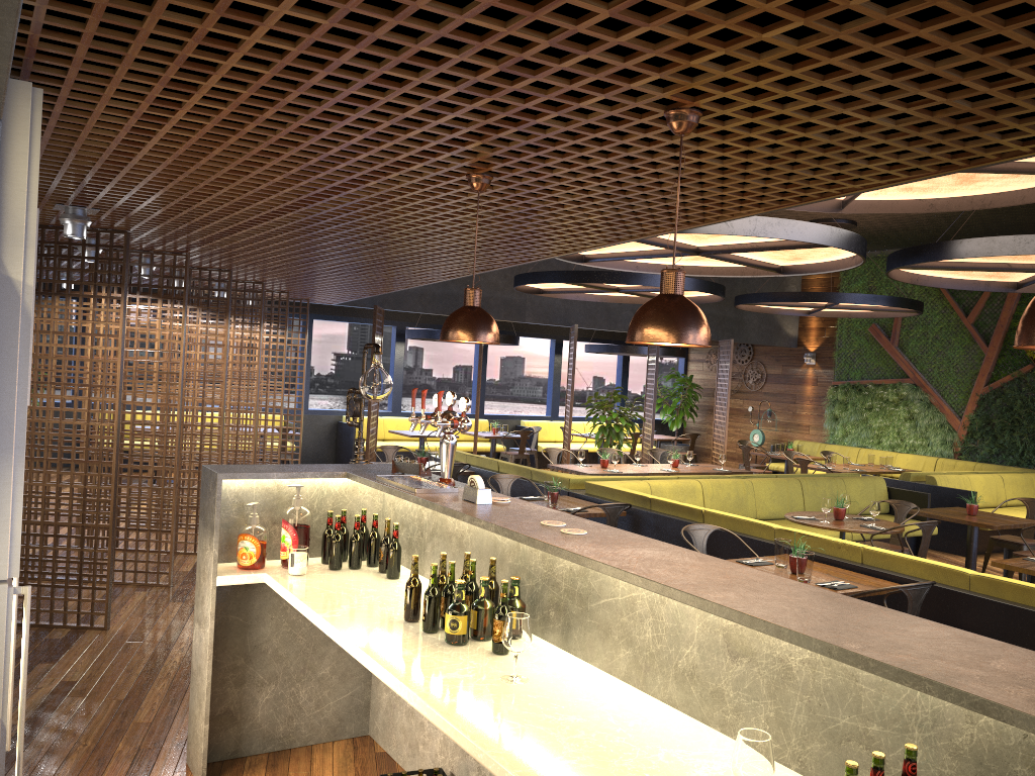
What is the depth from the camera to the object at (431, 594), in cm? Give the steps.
Opposite edges: (433, 563), (430, 633)
Real size parallel to the image plane ≈ 26.0 cm
Size in the image = √((433 - 430)² + (633 - 563)²) = 70 px
Focal length ≈ 900 px
Distance = focal length × real size / size in the image = 900 × 26.0 / 70 = 334.3 cm
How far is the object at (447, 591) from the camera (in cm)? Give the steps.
Opposite edges: (454, 561), (442, 629)
Real size parallel to the image plane ≈ 25.9 cm
Size in the image = √((454 - 442)² + (629 - 561)²) = 69 px
Distance = focal length × real size / size in the image = 900 × 25.9 / 69 = 337.8 cm
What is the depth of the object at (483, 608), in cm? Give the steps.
Opposite edges: (487, 577), (478, 640)
Real size parallel to the image plane ≈ 23.2 cm
Size in the image = √((487 - 478)² + (640 - 577)²) = 64 px
Distance = focal length × real size / size in the image = 900 × 23.2 / 64 = 326.2 cm
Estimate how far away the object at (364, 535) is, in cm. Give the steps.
Opposite edges: (365, 508), (364, 561)
Real size parallel to the image plane ≈ 26.2 cm
Size in the image = √((365 - 364)² + (561 - 508)²) = 53 px
Distance = focal length × real size / size in the image = 900 × 26.2 / 53 = 444.9 cm
